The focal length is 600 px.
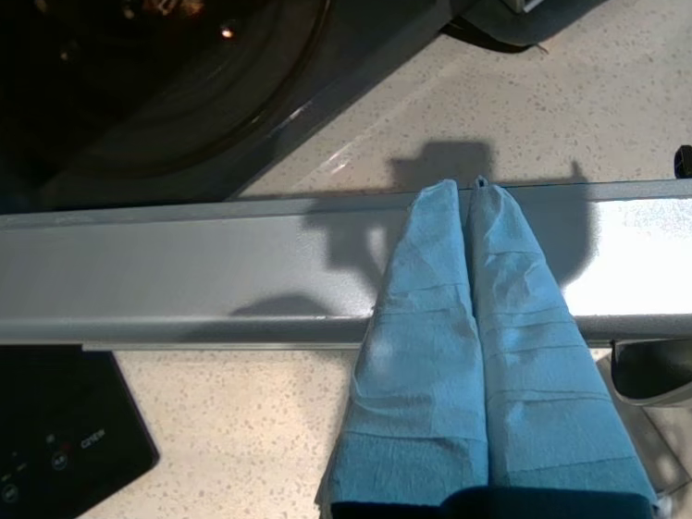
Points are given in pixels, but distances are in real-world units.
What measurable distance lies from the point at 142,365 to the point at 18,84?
0.24 metres

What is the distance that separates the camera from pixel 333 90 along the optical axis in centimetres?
41.9

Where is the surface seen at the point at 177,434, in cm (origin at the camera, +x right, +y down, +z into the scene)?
(-12.3, 12.9, 45.5)

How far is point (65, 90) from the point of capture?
0.47 m

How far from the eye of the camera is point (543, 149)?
405 millimetres

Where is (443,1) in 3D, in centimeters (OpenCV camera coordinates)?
(6.8, -17.9, 39.9)

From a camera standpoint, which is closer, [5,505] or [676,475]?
[676,475]

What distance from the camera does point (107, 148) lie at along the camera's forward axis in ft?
1.50

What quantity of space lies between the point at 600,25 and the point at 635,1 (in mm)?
29

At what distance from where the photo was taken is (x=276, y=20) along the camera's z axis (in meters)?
0.43

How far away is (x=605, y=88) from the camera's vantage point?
39.8 cm

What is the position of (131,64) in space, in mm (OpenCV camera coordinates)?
(-162, -149, 463)

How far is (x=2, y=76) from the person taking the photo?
1.600ft

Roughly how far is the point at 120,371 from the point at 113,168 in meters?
0.15

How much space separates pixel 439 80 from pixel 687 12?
0.18m

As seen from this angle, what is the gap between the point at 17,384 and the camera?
0.50 meters

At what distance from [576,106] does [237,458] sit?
1.143ft

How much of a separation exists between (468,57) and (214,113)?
0.632 ft

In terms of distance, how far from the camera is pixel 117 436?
46.6 cm
